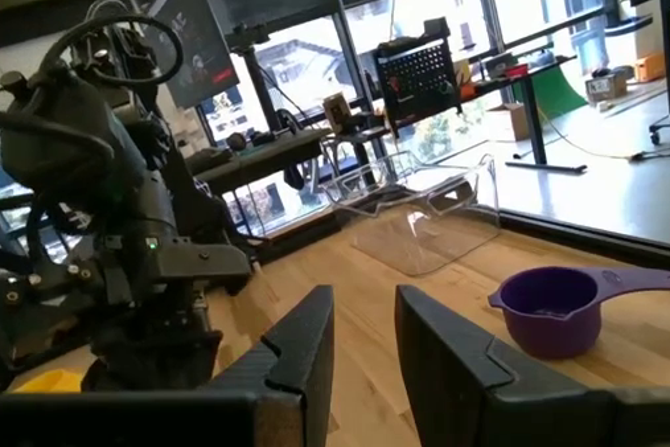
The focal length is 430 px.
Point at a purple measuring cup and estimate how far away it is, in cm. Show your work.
Location: (550, 299)
Edges: (593, 269), (593, 345)
Size in the image = 345 - 269 = 76 px
Physical size ≈ 6.1 cm
Depth = focal length × physical size / size in the image = 430 × 6.1 / 76 = 34.5 cm
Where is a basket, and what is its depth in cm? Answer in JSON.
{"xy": [415, 206], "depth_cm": 76.3}
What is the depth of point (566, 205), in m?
2.557
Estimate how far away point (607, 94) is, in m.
3.968
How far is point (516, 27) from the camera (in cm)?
402.1
